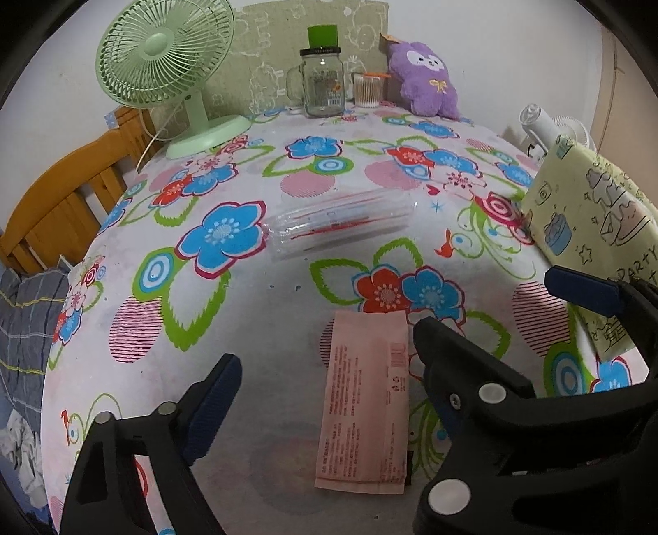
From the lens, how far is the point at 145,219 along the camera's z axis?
8.82 inches

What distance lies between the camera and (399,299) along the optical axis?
14.6cm

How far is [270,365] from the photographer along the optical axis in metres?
0.13

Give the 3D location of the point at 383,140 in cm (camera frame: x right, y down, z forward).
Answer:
(7.0, -20.0, 29.9)

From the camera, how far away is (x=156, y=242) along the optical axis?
0.641 ft

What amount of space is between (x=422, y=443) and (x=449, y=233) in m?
0.15

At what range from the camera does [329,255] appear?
170 mm

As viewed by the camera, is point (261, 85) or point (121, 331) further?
point (261, 85)

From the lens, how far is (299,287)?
0.510ft

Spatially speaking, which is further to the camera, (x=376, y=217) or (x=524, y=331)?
(x=376, y=217)

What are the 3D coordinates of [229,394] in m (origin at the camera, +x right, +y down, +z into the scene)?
(-0.043, 0.045, 0.094)

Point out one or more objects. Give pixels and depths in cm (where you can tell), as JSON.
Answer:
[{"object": "green fan", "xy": [165, 70]}, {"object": "clear plastic tube pack", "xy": [341, 222]}, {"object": "pink packet", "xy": [366, 399], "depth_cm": 10.4}, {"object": "purple plush toy", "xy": [428, 78], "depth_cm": 35.0}, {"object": "glass jar", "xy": [323, 82]}]

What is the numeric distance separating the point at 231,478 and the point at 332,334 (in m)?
0.09

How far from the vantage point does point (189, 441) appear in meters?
0.06

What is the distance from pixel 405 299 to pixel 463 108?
2.349 ft

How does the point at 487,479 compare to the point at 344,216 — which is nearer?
the point at 487,479

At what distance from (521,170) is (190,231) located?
42.9 centimetres

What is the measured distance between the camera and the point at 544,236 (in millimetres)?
155
